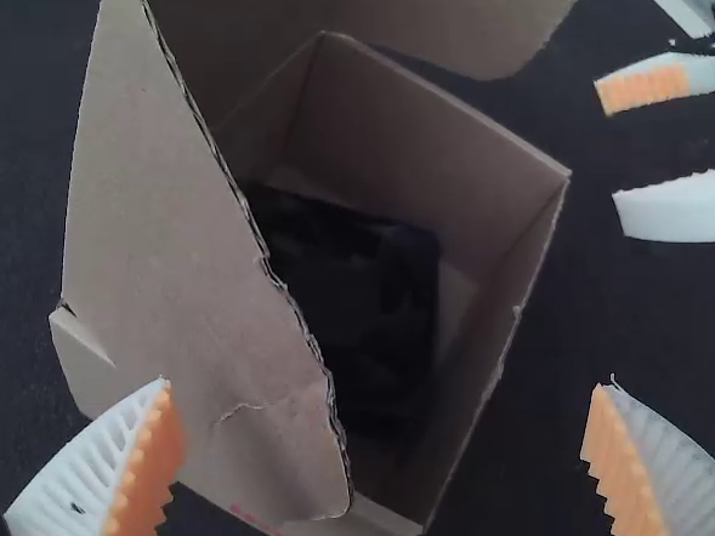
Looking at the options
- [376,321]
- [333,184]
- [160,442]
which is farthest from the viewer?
[333,184]

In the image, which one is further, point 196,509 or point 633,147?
point 633,147

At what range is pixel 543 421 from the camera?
0.310 meters

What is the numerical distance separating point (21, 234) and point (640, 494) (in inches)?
11.12

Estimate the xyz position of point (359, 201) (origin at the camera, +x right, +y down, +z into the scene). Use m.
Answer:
(0.001, -0.034, 0.345)

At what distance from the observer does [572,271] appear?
37.0 cm

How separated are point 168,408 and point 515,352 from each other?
0.235 metres

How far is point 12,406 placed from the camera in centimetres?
23.7

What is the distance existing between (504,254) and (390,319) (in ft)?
0.219

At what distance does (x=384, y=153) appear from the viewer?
312 mm

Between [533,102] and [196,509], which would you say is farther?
[533,102]

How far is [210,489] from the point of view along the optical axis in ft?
0.745

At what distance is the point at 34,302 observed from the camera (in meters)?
0.265

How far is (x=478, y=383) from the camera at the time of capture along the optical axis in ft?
0.705

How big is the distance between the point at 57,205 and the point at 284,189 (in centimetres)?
12.0

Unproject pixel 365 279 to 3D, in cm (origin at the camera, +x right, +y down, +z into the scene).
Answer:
(0.4, 0.5, 30.3)

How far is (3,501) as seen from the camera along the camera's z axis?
215mm

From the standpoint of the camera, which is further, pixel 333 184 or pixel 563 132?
pixel 563 132

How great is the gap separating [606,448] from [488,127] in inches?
7.14

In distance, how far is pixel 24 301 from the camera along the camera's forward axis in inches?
10.39

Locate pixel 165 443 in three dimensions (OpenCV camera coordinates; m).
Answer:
(-0.037, 0.033, 0.120)

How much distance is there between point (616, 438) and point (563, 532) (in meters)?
0.198

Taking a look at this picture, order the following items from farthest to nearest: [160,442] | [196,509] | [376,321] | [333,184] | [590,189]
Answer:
[590,189] > [333,184] > [376,321] > [196,509] > [160,442]
